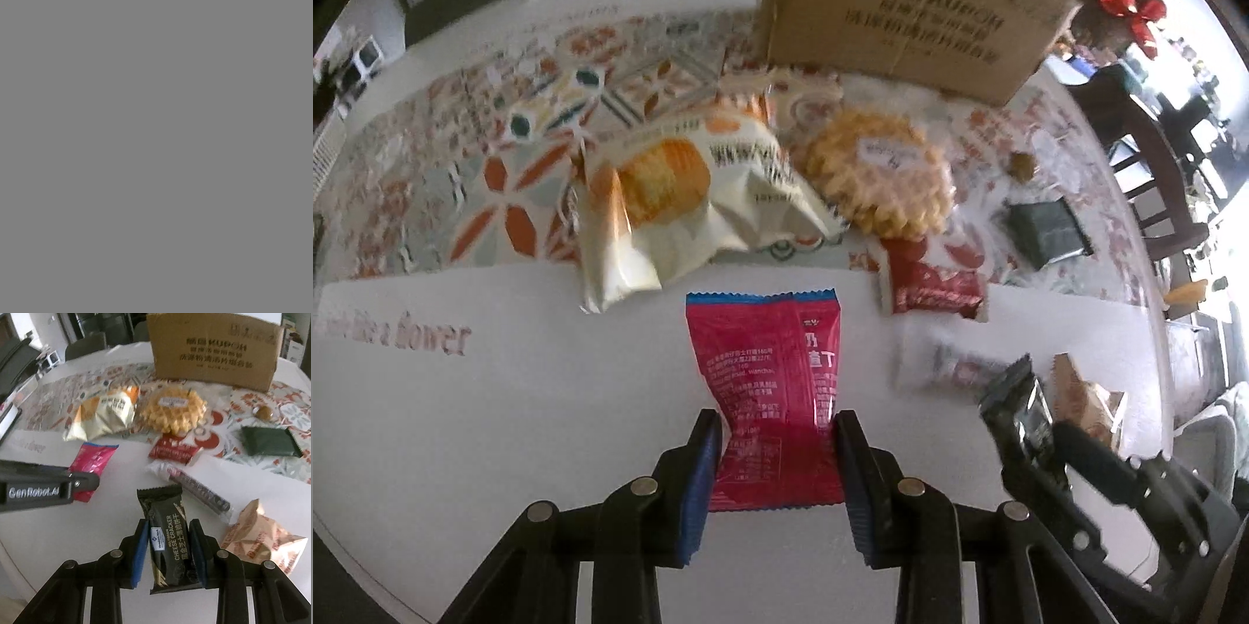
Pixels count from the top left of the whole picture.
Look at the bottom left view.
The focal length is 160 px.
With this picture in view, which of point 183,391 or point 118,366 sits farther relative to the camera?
point 118,366

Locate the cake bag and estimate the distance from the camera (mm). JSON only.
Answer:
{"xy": [104, 413], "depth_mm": 203}

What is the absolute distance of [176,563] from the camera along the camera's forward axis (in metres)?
0.090

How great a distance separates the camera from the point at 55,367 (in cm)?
79.9

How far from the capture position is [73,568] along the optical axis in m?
0.061

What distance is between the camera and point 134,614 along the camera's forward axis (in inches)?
4.24

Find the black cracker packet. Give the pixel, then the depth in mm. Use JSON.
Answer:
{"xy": [170, 535], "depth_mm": 101}

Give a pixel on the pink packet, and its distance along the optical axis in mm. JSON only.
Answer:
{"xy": [93, 460], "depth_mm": 165}

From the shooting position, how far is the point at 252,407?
0.724 feet

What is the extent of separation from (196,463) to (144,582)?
0.141 metres

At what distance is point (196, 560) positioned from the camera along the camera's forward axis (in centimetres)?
7.8

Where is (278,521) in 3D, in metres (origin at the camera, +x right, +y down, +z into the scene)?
(0.131, 0.054, 0.127)

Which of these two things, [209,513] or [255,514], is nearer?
[255,514]

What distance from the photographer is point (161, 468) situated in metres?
0.186

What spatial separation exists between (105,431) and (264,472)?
0.724 ft

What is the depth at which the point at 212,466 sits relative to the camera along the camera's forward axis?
177 mm

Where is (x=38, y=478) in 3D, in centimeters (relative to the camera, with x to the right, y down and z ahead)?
(-6.0, 0.4, 6.6)

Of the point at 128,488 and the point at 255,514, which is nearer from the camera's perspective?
the point at 255,514

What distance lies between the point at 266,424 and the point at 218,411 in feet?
0.259

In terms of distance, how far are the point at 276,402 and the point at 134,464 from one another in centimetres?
28.2
